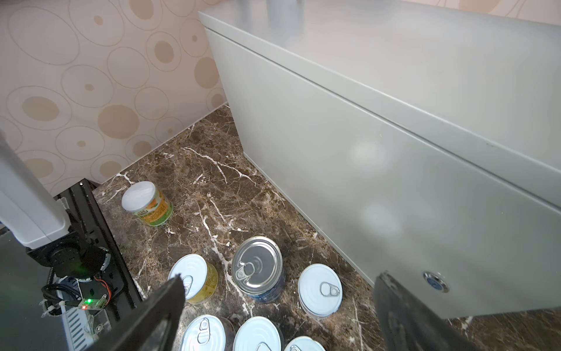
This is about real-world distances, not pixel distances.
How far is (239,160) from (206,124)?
9.10 inches

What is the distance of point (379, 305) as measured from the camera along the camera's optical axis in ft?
0.293

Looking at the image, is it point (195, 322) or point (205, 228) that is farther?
point (205, 228)

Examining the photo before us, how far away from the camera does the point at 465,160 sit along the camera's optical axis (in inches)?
5.60

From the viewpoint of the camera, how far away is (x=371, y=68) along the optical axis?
18.6cm

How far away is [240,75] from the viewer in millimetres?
346

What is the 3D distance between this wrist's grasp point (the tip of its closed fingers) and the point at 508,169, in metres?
0.159

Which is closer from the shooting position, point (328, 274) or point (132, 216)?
point (328, 274)

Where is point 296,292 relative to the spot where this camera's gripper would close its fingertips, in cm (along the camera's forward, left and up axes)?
(29.7, -3.2, -17.3)

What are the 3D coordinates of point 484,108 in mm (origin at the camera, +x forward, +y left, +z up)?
(141, -147, 44)

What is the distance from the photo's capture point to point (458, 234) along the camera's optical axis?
178mm

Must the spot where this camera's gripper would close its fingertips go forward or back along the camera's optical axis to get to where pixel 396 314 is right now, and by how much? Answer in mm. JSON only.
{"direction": "back", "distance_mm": 17}

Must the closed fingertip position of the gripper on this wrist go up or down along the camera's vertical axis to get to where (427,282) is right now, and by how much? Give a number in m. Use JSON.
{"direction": "down", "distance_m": 0.080}

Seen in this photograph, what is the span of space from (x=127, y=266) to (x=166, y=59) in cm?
57.4

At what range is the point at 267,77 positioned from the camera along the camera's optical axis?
28.5 centimetres

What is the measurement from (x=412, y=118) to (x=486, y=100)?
0.051 m

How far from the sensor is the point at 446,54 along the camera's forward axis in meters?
0.188

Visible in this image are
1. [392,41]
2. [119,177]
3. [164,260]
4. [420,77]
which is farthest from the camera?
[119,177]

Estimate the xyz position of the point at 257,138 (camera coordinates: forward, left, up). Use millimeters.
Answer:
(448, 52, 74)

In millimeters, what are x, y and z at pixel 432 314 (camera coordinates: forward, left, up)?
(68, -53, -46)

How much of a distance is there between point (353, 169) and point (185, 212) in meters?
0.452

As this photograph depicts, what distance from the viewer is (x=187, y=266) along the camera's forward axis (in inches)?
15.02

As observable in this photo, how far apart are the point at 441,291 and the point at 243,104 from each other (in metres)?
0.413

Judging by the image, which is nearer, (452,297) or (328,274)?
(452,297)

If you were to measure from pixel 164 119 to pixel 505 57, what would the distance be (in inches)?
32.80

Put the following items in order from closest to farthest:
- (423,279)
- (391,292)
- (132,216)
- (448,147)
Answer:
(391,292)
(448,147)
(423,279)
(132,216)

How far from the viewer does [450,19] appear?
23.3cm
